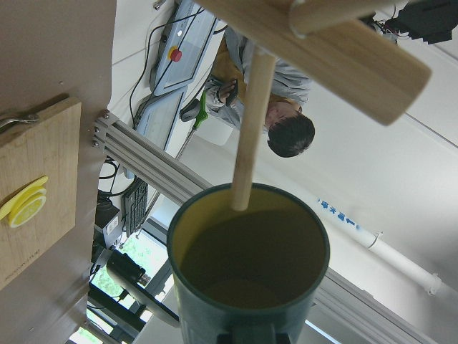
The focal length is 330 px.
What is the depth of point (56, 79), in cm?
39.8
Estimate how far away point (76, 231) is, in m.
0.74
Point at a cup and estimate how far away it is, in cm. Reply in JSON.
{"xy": [248, 268], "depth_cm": 21.2}
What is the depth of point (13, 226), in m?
0.46
